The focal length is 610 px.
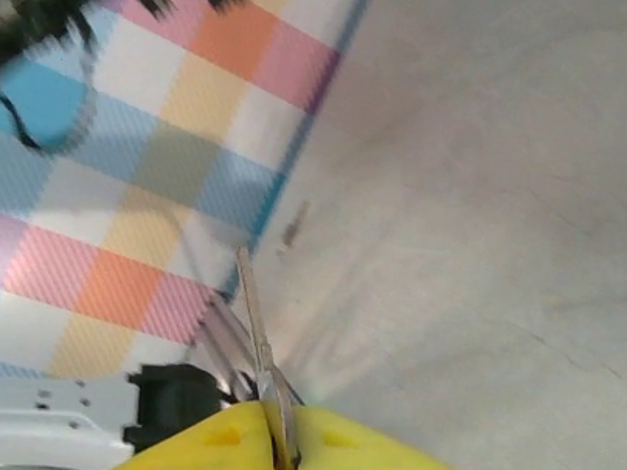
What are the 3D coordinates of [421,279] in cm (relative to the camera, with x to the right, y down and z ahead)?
(8.1, 3.4, 47.2)

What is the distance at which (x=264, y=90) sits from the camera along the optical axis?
76.0 cm

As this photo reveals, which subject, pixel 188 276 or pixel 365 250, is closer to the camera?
pixel 365 250

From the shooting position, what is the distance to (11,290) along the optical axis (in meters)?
0.70

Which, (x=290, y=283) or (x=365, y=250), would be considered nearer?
(x=365, y=250)

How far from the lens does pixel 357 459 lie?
0.246ft

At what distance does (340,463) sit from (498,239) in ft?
1.21

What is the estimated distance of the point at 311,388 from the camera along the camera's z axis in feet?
1.78

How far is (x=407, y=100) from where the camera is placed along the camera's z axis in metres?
0.58

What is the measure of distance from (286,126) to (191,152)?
12.8cm

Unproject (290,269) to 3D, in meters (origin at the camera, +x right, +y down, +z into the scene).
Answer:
(-0.025, 0.036, 0.651)

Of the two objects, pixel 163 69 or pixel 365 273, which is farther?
pixel 163 69

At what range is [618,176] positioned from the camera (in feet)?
1.19

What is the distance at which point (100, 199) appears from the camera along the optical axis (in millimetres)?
712

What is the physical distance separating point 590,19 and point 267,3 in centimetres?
42.0

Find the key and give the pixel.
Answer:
(255, 328)

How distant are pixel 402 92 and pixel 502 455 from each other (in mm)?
349

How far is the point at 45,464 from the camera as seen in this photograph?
42.3 cm
